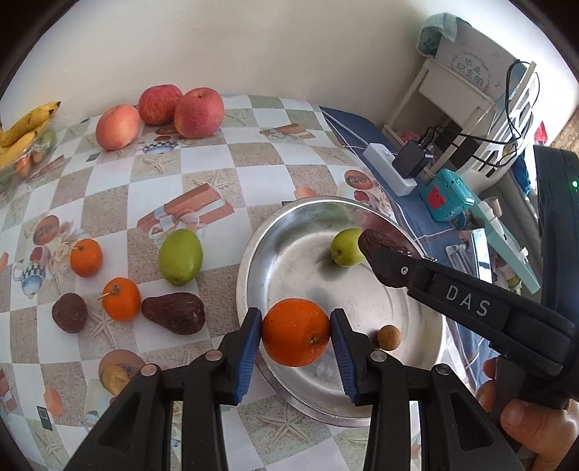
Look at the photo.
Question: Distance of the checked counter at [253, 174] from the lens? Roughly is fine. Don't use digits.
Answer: two hundred forty-seven millimetres

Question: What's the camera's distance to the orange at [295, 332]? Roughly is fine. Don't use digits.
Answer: one hundred millimetres

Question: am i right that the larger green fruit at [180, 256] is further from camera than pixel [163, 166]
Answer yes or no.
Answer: no

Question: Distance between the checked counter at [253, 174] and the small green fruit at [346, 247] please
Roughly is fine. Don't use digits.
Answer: one hundred thirty-seven millimetres

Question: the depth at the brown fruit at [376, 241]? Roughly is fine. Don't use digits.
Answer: one hundred fifty-seven millimetres

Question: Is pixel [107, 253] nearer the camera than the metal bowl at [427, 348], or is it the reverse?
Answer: pixel [107, 253]

